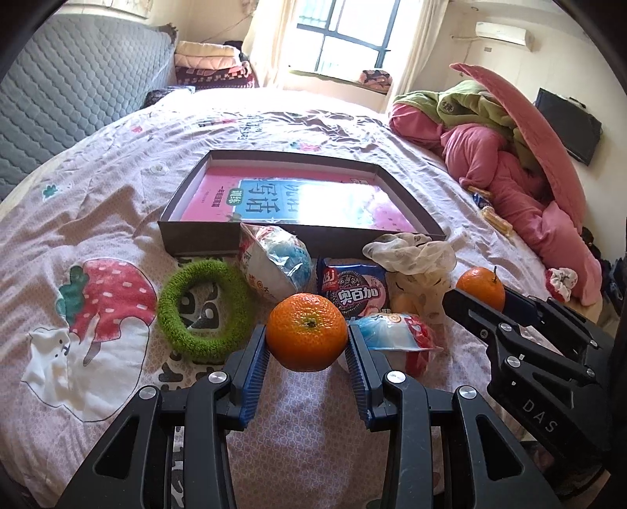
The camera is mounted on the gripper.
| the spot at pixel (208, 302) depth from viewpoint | 16.9 centimetres |
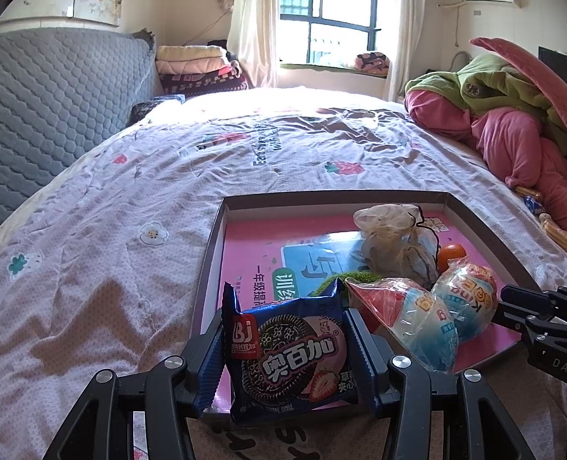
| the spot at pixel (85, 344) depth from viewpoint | 14.6 centimetres |
